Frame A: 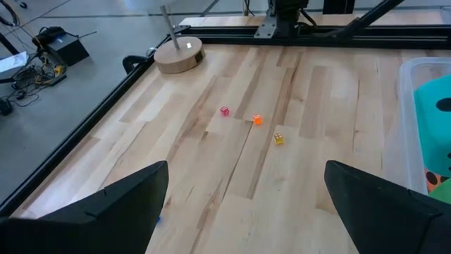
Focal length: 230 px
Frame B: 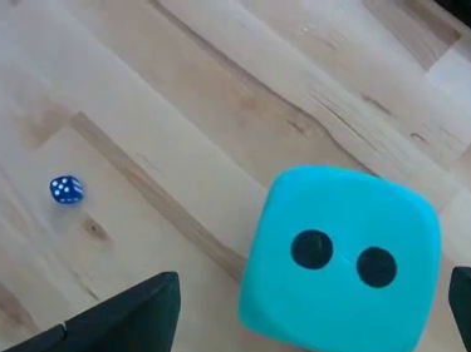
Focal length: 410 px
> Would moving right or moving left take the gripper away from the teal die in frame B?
left
